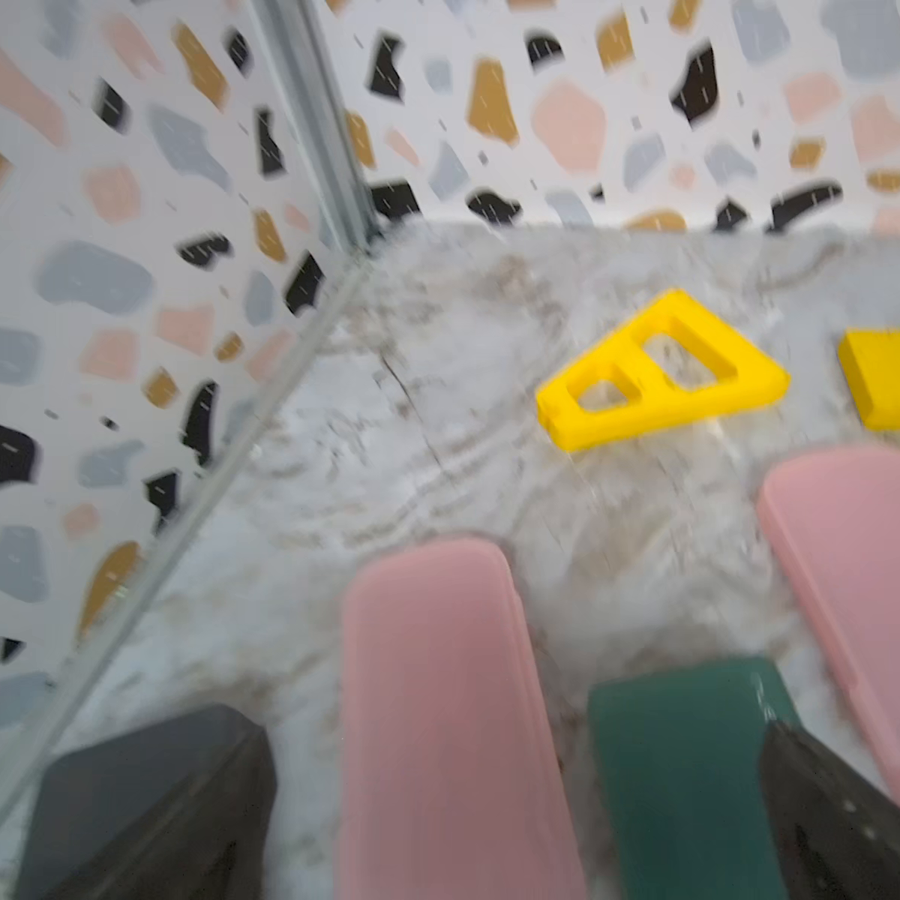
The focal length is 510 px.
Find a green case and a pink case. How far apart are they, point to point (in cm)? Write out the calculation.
Green case: pixel (676, 726), depth: about 17.1 cm
Pink case: pixel (457, 826), depth: about 16.8 cm
Gap in the image plane: about 8.0 cm
Depth gap = 17.1 - 16.8 = 0.3 cm
Straight-line distance = sqrt(gap in the image plane^2 + depth gap^2) = sqrt(8.0^2 + 0.3^2) = 8.0 cm
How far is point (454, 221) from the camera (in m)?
0.467
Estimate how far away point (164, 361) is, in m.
0.324
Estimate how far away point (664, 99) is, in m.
0.366
